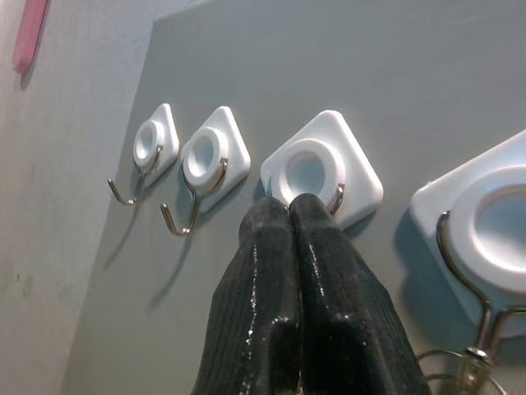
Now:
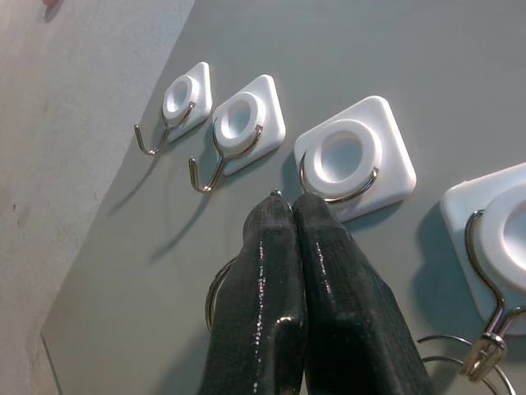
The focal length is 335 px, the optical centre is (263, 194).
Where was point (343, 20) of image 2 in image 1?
[284, 39]
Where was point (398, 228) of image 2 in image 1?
[373, 241]
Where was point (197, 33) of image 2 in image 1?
[156, 76]
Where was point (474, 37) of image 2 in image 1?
[408, 34]
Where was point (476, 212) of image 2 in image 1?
[445, 213]
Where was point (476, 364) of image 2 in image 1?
[470, 380]
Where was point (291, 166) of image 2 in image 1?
[261, 194]
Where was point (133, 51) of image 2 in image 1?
[102, 103]
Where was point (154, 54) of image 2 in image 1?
[121, 103]
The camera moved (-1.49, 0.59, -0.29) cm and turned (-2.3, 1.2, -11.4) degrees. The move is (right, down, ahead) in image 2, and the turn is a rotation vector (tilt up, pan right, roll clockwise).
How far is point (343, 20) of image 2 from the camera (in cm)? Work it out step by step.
Match in image 1: (284, 39)
Lens distortion: small
Corrected for the turn = (284, 39) rotated by (2.3, -1.2, 11.4) degrees = (309, 29)
Shift in x = 309 - 343 = -34 px
Pixels from centre = 309 - 263 = 46 px
Depth = (focal length * move right - pixels from centre * move ahead) / shift = (335 * (-1.49) - 46 * (-0.29)) / (-34) = (-499.15 - (-13.34)) / (-34) = -485.81 / (-34) = 14.3 cm
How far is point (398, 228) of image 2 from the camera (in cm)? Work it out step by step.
Match in image 1: (373, 241)
Lens distortion: small
Corrected for the turn = (373, 241) rotated by (2.3, -1.2, 11.4) degrees = (355, 247)
Shift in x = 355 - 398 = -43 px
Pixels from centre = 355 - 263 = 92 px
Depth = (focal length * move right - pixels from centre * move ahead) / shift = (335 * (-1.49) - 92 * (-0.29)) / (-43) = (-499.15 - (-26.68)) / (-43) = -472.47 / (-43) = 11.0 cm
